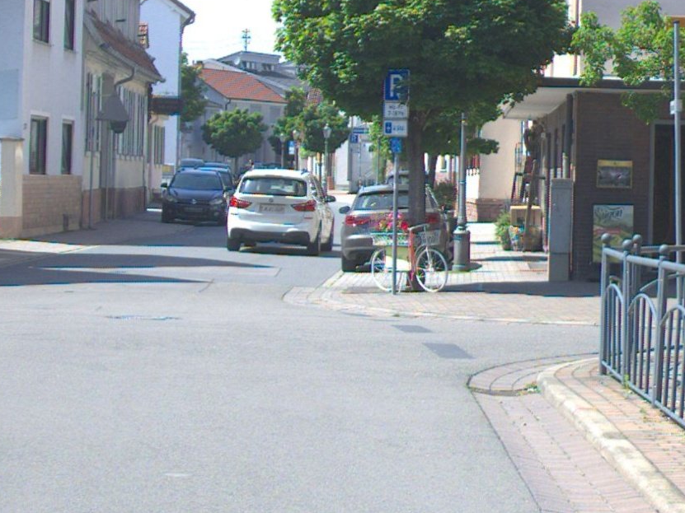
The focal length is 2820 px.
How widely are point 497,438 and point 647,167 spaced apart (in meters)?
24.9

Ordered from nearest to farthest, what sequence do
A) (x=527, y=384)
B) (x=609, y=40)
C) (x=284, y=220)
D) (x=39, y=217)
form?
(x=527, y=384), (x=609, y=40), (x=284, y=220), (x=39, y=217)

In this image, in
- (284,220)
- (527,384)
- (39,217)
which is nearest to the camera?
(527,384)

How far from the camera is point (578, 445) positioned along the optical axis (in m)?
16.3

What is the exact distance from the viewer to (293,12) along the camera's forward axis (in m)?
38.9

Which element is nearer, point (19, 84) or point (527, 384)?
point (527, 384)

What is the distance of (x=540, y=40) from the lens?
123 ft

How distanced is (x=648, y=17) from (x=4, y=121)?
68.6 feet

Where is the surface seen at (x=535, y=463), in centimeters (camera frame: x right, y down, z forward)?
(102, 108, 1487)

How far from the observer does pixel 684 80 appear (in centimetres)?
3984

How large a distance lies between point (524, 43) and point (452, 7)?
3.48 ft

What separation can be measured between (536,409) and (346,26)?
19.7 meters

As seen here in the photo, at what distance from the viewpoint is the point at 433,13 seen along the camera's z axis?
37.3 metres

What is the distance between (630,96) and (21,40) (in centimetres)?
2051

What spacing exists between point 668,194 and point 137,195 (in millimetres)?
37453

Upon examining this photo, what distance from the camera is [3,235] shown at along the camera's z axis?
52.3m

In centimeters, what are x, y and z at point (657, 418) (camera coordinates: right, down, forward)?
(187, 96, 1677)

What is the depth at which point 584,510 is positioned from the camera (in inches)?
493

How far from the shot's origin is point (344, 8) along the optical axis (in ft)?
128

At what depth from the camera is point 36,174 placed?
5715 cm

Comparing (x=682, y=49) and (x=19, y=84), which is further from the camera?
(x=19, y=84)

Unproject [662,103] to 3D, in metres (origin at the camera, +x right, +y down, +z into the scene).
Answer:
(4.07, -1.94, 35.78)
